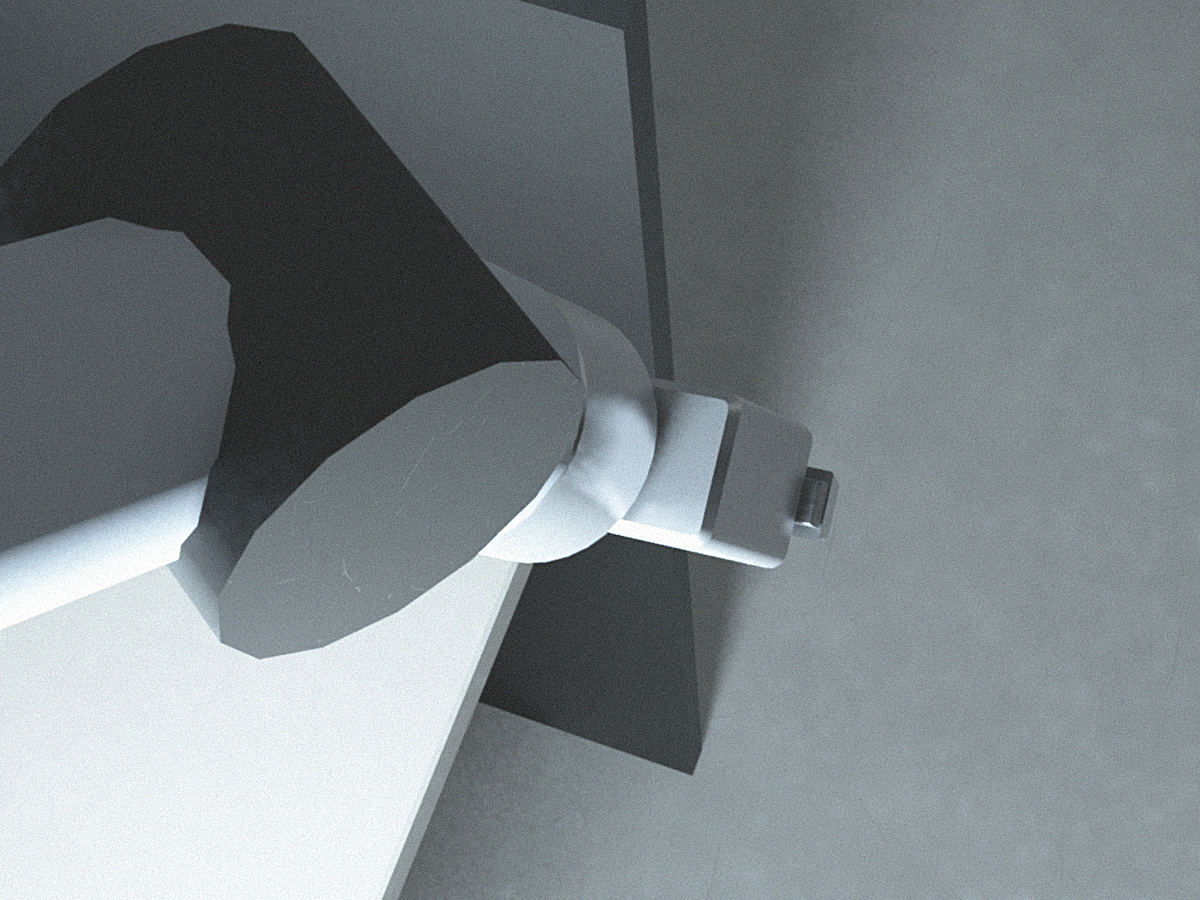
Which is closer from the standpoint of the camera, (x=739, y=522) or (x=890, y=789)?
(x=739, y=522)

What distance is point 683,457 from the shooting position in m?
0.531

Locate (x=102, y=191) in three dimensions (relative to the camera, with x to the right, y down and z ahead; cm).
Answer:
(-8.9, -4.6, 41.9)

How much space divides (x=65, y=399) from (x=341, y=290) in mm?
53

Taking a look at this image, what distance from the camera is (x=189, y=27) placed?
86.5 centimetres

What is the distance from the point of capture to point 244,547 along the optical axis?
1.317 feet

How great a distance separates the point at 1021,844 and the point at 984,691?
0.109 m

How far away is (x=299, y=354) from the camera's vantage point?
402 millimetres

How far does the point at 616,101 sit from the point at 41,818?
34.1cm

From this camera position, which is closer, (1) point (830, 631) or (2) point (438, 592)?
(2) point (438, 592)

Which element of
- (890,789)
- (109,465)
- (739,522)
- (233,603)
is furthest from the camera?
(890,789)

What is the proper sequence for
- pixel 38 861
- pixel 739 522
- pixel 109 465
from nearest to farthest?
1. pixel 109 465
2. pixel 739 522
3. pixel 38 861

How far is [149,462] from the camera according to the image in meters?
0.393

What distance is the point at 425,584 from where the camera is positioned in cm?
46.6

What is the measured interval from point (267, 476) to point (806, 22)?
148.8 cm

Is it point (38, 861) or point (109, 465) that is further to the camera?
point (38, 861)

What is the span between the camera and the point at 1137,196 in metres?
1.753

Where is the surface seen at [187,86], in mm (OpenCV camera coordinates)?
(-75, -66, 425)

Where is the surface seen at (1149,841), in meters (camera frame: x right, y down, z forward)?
(0.367, 0.262, 1.563)

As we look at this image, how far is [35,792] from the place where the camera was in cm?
87.4

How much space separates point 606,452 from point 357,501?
0.106m

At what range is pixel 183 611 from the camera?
899 mm

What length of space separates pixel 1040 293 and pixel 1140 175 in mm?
127
